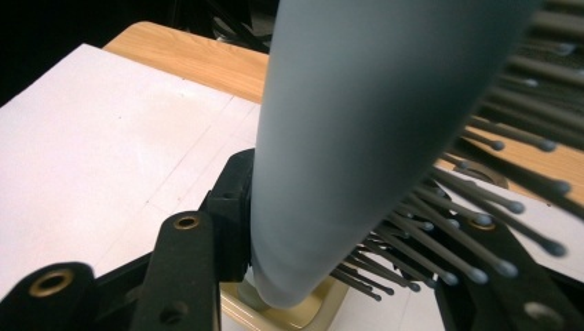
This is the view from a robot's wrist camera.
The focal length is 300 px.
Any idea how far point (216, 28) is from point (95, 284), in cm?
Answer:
That's roughly 163.7 cm.
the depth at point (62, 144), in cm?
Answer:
I'd say 33.8 cm.
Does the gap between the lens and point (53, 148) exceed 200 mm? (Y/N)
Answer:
Y.
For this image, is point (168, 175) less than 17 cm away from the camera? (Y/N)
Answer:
N.
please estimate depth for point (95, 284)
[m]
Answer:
It's 0.061 m away.
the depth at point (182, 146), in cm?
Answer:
Point (182, 146) sits about 31.8 cm away.
